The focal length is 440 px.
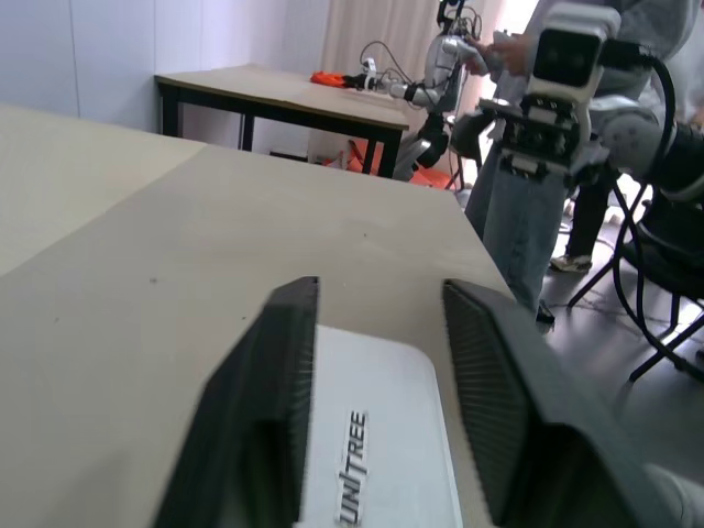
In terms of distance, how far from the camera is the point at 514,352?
0.225ft

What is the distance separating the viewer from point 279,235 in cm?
41.6

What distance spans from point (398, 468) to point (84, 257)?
262mm

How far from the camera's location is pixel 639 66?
296 mm

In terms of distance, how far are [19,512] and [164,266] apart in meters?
0.194

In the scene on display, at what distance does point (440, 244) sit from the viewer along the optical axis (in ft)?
1.593

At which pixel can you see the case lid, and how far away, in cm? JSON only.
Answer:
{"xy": [378, 439], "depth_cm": 20.6}

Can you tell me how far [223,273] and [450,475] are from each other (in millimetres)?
216

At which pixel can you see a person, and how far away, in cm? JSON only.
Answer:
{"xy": [529, 219], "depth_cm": 95.2}

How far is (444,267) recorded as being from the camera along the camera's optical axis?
1.396ft

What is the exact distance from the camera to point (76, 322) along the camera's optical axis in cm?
24.6

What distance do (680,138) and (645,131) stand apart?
2.9 cm

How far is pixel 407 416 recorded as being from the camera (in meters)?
0.225

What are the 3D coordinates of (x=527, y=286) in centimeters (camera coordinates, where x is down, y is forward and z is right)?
(4.0, 99.5, 41.1)

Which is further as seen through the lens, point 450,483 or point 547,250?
point 547,250

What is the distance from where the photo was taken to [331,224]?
0.470 meters

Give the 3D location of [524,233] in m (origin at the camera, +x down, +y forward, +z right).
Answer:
(-0.079, 0.963, 0.391)

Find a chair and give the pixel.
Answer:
(673, 264)

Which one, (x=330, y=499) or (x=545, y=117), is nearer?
(x=330, y=499)

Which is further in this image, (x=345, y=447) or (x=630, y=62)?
(x=630, y=62)
